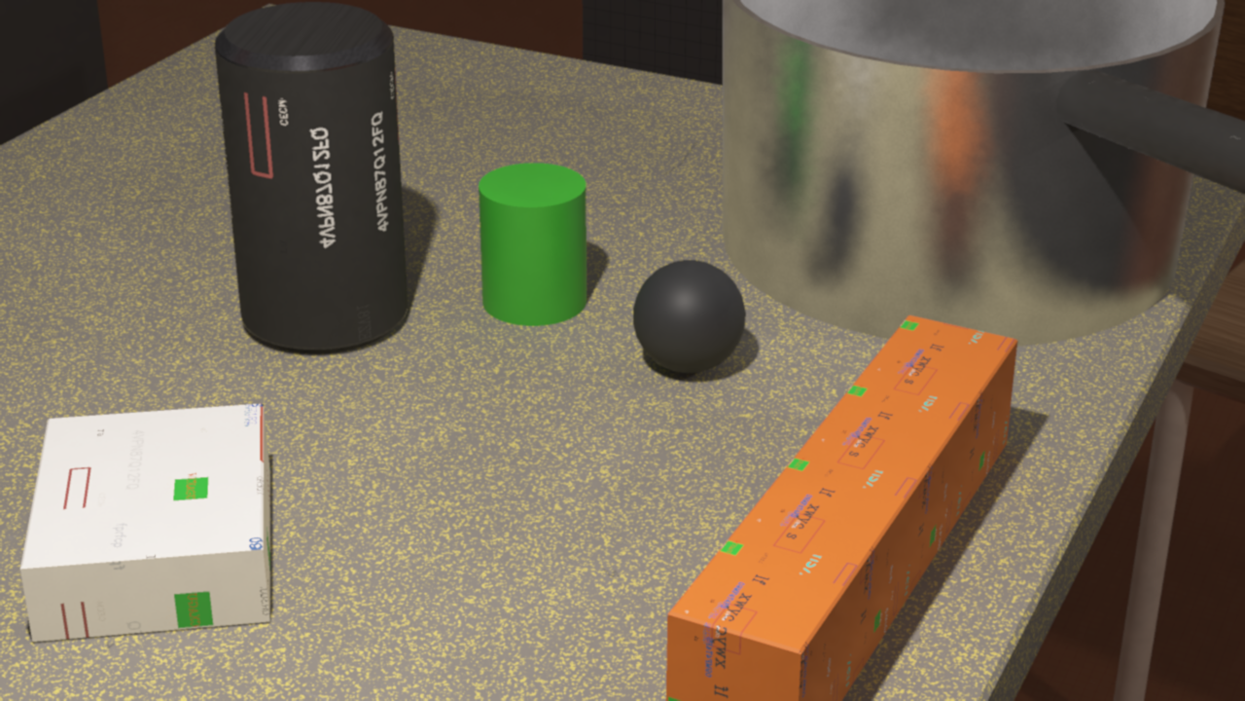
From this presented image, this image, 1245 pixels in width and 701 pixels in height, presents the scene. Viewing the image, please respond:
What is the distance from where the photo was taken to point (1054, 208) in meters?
0.774

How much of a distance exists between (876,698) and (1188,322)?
297 millimetres

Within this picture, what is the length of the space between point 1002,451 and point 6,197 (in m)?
0.464

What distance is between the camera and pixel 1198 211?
0.912 meters

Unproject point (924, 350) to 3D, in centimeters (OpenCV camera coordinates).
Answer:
(10.4, 0.0, 70.8)

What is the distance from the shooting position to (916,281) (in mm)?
791

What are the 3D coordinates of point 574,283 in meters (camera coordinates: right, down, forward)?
(-0.019, -0.026, 0.815)

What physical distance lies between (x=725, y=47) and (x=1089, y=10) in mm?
183

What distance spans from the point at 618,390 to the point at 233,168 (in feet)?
0.545

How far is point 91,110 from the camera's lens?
1.009 metres

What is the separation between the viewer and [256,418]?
69.6 centimetres

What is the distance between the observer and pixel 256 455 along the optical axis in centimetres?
67.5

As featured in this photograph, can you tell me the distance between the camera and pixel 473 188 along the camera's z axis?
930 mm

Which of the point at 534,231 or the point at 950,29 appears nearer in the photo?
the point at 534,231

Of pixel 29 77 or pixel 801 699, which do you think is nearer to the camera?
pixel 801 699

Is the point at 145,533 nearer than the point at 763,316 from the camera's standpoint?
Yes

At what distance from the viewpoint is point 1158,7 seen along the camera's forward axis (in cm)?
87.5
